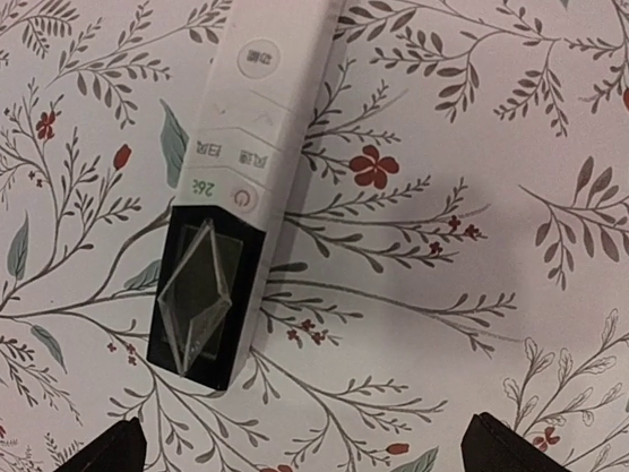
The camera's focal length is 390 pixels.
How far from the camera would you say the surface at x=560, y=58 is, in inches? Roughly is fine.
The depth is 4 inches.
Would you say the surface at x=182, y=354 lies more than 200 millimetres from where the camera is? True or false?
False.
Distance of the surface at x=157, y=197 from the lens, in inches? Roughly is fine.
That's 5 inches.
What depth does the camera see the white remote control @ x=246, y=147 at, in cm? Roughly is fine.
About 10 centimetres from the camera.
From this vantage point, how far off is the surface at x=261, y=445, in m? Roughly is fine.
Maybe 0.13 metres.
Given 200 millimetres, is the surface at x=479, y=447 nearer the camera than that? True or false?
True.
